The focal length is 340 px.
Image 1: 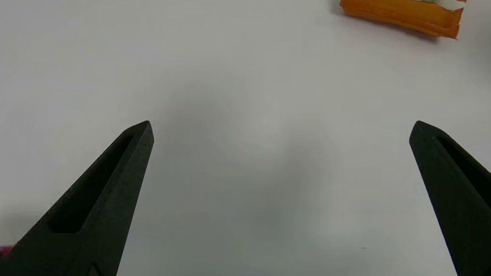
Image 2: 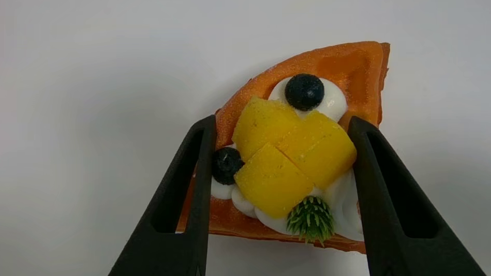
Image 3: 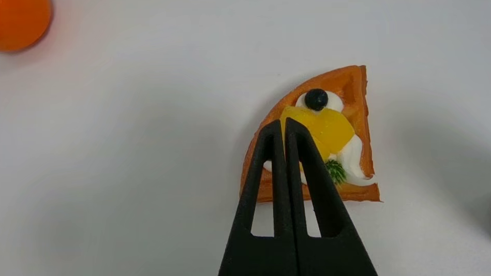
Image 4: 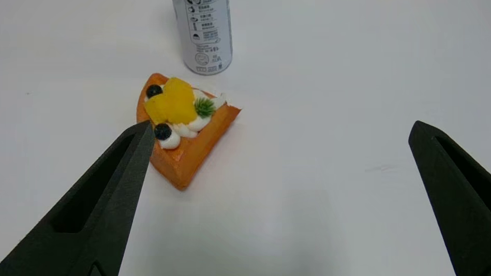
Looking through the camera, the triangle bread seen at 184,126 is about 24.2 centimetres away.
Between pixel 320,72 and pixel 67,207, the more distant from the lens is pixel 320,72.
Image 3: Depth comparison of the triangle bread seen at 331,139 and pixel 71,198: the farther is pixel 71,198.
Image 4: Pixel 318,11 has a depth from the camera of 38.2 centimetres.
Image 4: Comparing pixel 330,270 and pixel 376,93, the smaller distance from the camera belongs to pixel 330,270.
